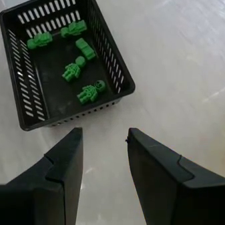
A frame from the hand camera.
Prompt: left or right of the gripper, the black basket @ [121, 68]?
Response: Right

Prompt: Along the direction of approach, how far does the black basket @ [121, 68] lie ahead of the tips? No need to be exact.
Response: ~11cm

